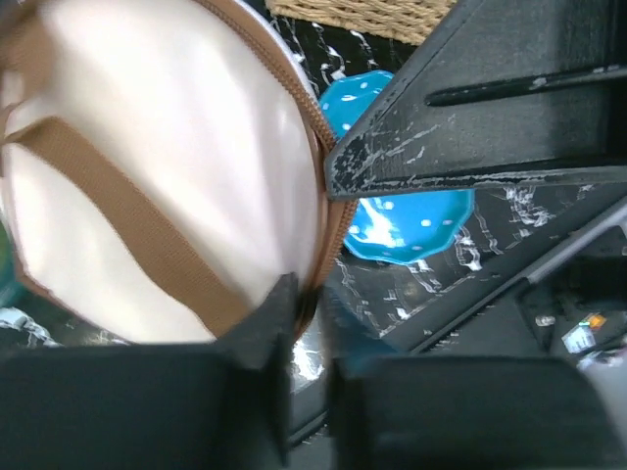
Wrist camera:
<question>Based on this photo, what's the distance between the cream dome at x=167, y=147 and the surface at x=542, y=130? I need it in inches.</question>
<answer>From the cream dome at x=167, y=147 to the surface at x=542, y=130 it is 4.8 inches.</answer>
<question>So how far away from us is the cream dome at x=167, y=147 in this picture? I need it in inches.</question>
<answer>Along the camera's viewing axis, the cream dome at x=167, y=147 is 5.6 inches out.</answer>
<question>Please report the distance between the lens and the surface at x=279, y=455. I need it in inches.</question>
<answer>The surface at x=279, y=455 is at a depth of 3.4 inches.</answer>
<question>What's the camera depth reading for the surface at x=542, y=130? I need it in inches.</question>
<answer>The image puts the surface at x=542, y=130 at a depth of 3.8 inches.</answer>
<question>The surface at x=50, y=133 — depth? I need it in inches.</question>
<answer>The surface at x=50, y=133 appears at a camera distance of 5.9 inches.</answer>
